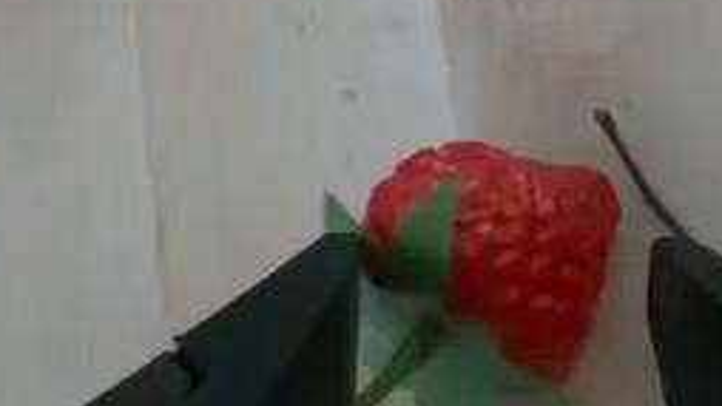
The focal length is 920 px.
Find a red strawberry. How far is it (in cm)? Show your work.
Pixel: (538, 208)
Opposite edges: (468, 319), (509, 153)
Size in the image = sqrt((509 - 468)^2 + (319 - 153)^2) = 171 px
Physical size: about 2.1 cm
Depth = focal length * physical size / size in the image = 920 * 2.1 / 171 = 11.3 cm
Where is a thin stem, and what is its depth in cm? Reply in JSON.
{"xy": [606, 120], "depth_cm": 13.3}
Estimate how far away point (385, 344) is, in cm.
12.4
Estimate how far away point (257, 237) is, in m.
0.133
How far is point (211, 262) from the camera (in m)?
0.132
